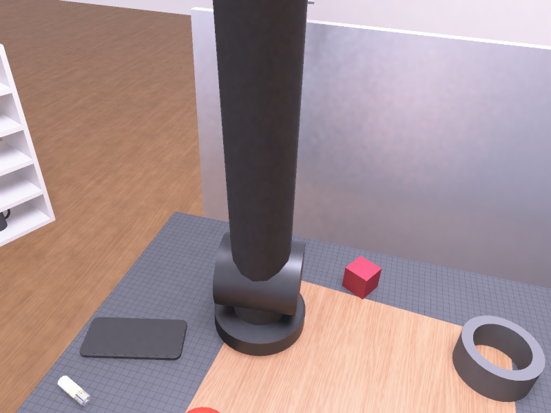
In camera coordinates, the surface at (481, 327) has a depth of 25.4 in.
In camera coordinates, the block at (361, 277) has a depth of 28.3 in.
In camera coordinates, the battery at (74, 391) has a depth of 22.5 in.
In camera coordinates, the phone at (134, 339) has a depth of 25.4 in.
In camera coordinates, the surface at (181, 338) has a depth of 25.6 in.
